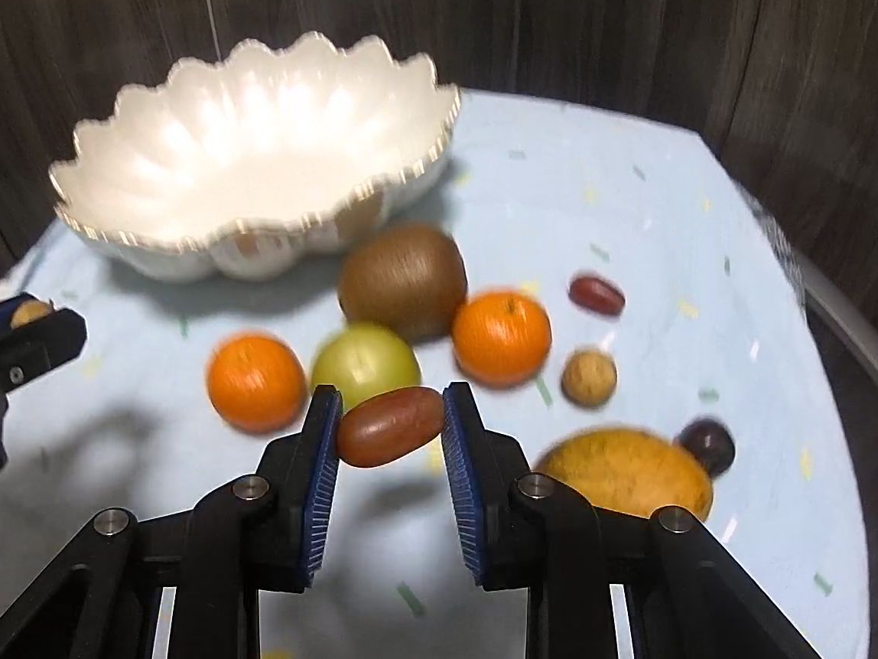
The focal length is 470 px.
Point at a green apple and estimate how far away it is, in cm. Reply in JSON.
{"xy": [364, 366], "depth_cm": 18.2}
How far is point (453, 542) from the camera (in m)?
0.16
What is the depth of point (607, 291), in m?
0.24
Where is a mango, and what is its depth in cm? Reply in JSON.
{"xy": [624, 473], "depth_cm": 14.6}
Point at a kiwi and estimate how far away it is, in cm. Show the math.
Position in the image: (402, 281)
Edges: (344, 257), (465, 301)
Span in pixels = √((465 − 344)² + (301 − 257)²) = 129 px
Actual span ≈ 6.1 cm
Distance from the camera = focal length × actual span ÷ span in pixels = 470 × 6.1 ÷ 129 = 22.2 cm
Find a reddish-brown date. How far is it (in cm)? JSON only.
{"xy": [390, 427], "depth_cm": 10.5}
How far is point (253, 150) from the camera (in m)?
0.38
